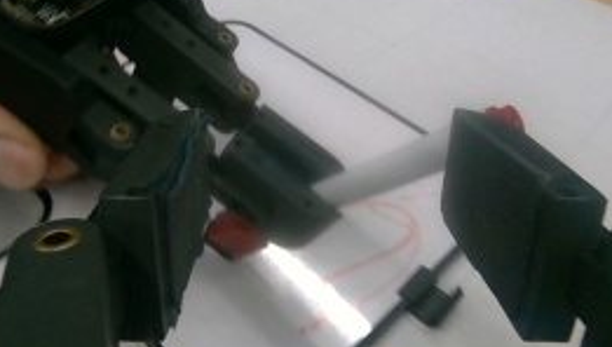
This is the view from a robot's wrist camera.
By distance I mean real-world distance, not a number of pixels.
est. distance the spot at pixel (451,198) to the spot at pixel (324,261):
0.10 m
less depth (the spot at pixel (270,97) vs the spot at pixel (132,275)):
The spot at pixel (132,275)
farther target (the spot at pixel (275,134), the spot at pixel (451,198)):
The spot at pixel (275,134)
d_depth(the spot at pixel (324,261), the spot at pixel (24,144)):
0.06 m
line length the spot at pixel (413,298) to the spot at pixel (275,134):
0.08 m
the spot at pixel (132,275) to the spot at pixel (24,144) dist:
0.09 m
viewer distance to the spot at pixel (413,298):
0.19 m
